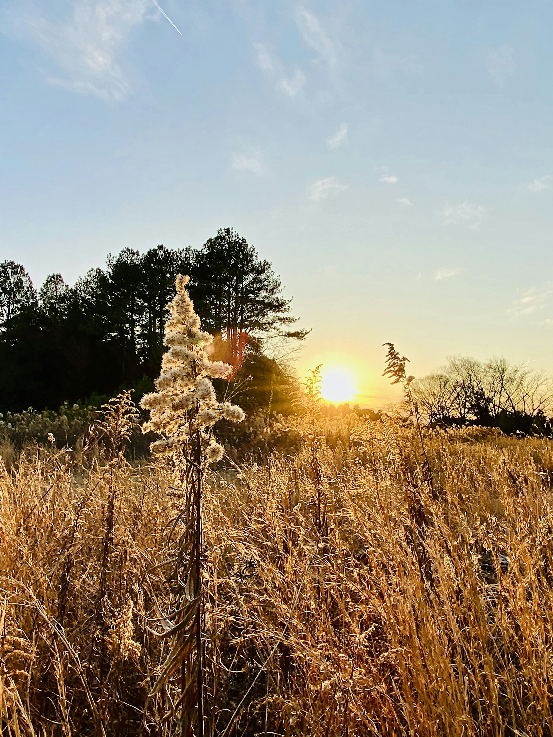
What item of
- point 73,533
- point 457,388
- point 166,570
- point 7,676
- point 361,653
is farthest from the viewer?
point 457,388

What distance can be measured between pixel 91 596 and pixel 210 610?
1.03m

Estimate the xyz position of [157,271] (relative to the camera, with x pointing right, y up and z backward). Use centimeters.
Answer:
(-580, 475, -2209)

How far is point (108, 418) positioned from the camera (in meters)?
2.82

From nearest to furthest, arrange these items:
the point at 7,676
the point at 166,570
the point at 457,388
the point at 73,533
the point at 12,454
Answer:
the point at 7,676, the point at 73,533, the point at 166,570, the point at 12,454, the point at 457,388

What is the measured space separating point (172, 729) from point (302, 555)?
130 cm

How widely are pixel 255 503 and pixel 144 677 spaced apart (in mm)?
1807

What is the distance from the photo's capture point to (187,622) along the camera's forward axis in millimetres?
1254

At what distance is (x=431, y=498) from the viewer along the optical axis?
3.32 m

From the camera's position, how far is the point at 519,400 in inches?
799

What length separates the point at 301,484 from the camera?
13.6 ft

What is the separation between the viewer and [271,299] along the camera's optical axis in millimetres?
21953

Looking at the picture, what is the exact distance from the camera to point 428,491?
3.60m

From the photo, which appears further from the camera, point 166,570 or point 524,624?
point 166,570

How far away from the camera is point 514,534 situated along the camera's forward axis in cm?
279

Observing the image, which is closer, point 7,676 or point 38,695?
point 7,676

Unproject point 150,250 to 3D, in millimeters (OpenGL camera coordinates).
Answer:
(-6463, 6056, -23172)

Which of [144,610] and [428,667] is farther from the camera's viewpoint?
[144,610]

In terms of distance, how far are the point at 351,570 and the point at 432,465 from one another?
4.09m

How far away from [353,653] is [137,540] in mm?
1695

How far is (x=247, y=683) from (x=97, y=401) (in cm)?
1406

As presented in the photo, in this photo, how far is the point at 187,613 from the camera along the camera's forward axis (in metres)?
1.25

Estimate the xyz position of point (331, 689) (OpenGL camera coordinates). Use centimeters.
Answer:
(21, -123, -172)
